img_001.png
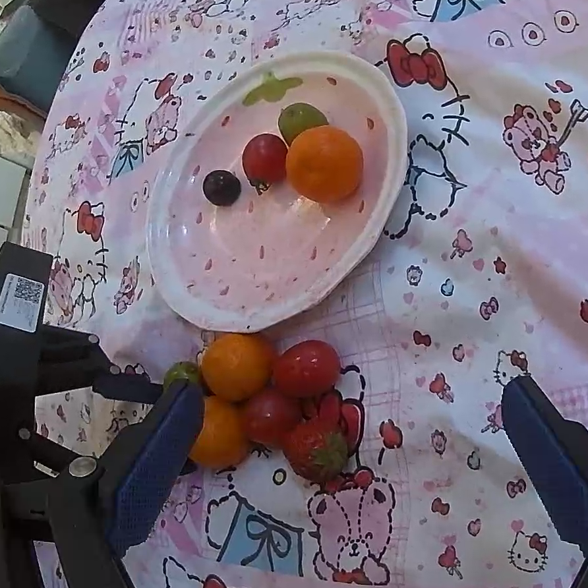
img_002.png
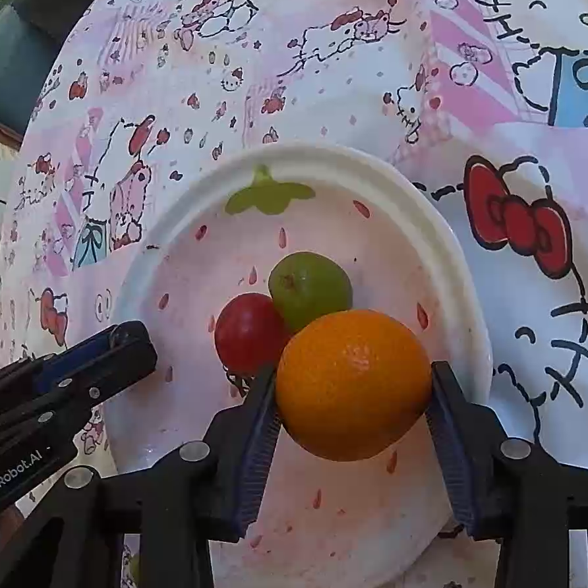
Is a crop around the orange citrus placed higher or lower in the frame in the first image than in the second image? Higher.
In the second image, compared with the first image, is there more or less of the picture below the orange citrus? Less.
